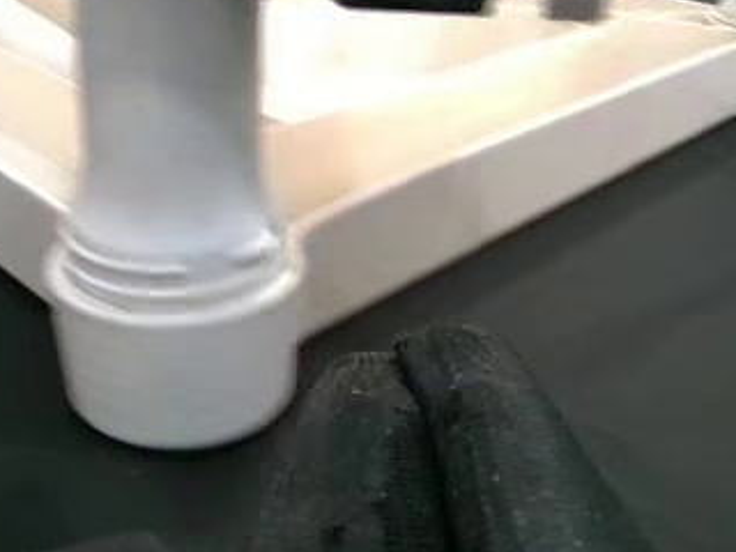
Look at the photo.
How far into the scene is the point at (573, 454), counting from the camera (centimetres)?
7.4 cm.
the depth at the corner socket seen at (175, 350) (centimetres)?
19.7 cm.
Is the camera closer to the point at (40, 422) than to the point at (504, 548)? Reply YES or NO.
NO.
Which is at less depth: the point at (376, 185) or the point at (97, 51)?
The point at (97, 51).
